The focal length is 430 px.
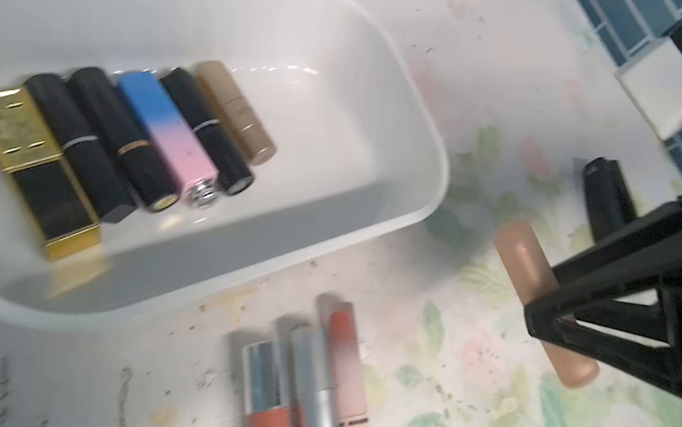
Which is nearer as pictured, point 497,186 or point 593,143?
point 497,186

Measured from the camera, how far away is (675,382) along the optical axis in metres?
0.160

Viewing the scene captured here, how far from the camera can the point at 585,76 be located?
56.9cm

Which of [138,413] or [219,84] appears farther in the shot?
[219,84]

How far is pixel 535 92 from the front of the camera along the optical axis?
48.9 cm

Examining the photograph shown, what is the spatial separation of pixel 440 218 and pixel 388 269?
70 mm

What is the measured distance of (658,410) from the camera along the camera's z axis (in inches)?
14.49

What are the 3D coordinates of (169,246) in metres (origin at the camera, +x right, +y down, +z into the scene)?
(-0.093, 0.017, 0.255)

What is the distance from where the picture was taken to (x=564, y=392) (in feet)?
1.085

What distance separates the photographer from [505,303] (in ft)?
1.119

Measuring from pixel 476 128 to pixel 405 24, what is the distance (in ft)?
0.404

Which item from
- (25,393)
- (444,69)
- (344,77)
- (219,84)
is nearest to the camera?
(25,393)

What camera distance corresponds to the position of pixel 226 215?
276mm

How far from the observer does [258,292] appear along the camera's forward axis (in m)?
0.267

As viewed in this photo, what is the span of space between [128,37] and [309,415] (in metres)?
0.224

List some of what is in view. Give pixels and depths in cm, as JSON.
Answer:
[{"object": "pale pink slim lipstick tube", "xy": [351, 399], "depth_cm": 24.8}, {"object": "beige round lipstick tube", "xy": [236, 109], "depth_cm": 28.6}]

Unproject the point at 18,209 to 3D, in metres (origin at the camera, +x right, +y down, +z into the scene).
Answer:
(-0.154, -0.002, 0.235)

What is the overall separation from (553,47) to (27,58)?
571mm
